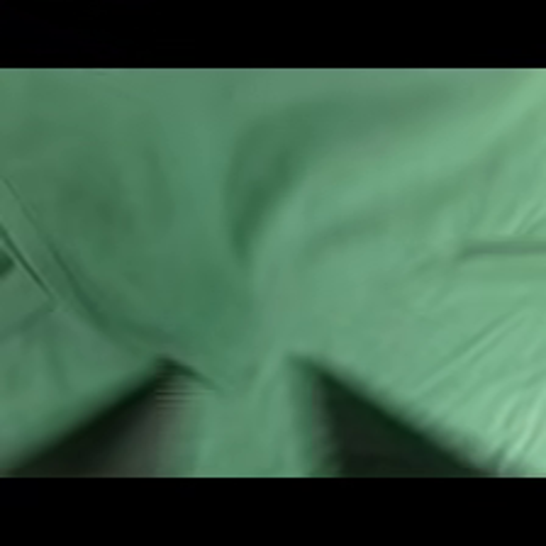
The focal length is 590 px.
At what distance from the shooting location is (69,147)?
0.19 m

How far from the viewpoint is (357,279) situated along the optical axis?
0.27 meters

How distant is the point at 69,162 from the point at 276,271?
97 mm

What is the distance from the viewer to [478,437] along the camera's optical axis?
37.2cm

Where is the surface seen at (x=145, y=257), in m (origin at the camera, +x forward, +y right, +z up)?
(0.220, -0.041, 0.010)

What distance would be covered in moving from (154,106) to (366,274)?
0.13 meters

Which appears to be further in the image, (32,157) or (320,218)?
(320,218)

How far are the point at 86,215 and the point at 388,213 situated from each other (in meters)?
0.13

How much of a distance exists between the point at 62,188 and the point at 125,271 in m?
0.04

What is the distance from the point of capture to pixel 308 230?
247mm

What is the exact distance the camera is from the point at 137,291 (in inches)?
8.85

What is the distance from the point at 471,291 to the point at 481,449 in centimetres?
12.8

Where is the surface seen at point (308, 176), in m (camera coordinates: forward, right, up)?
(0.236, 0.022, 0.043)

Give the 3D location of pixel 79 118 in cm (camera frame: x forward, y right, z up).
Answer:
(18.9, -5.7, 5.3)

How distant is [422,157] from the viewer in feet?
0.84

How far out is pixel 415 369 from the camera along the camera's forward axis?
0.32m

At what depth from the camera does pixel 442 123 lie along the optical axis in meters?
0.25

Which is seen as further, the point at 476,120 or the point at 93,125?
the point at 476,120

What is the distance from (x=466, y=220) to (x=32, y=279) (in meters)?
0.20

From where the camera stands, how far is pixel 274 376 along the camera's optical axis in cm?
27.5
